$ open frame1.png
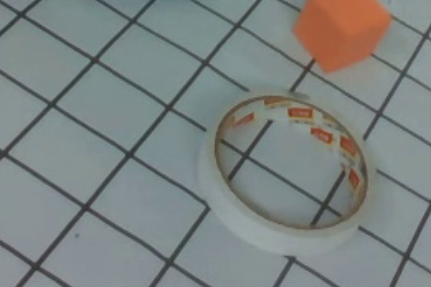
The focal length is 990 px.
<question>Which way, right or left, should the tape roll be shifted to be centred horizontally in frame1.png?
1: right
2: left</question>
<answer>2</answer>
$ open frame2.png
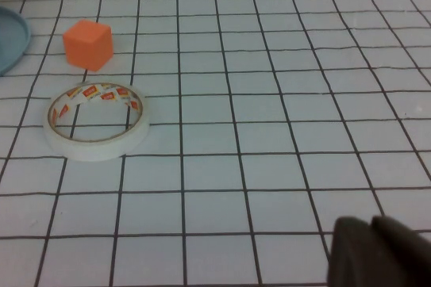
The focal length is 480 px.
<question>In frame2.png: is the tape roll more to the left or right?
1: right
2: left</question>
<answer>2</answer>
